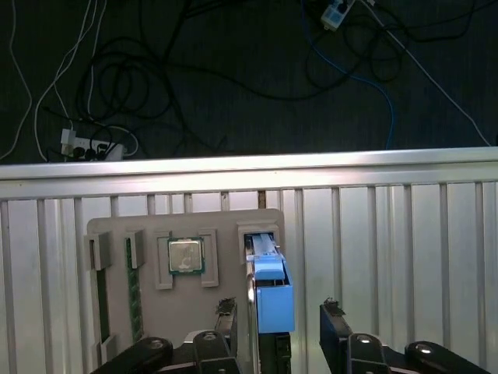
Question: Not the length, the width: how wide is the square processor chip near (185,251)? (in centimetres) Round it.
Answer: 3 centimetres

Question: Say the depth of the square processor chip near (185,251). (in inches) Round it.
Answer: 12 inches

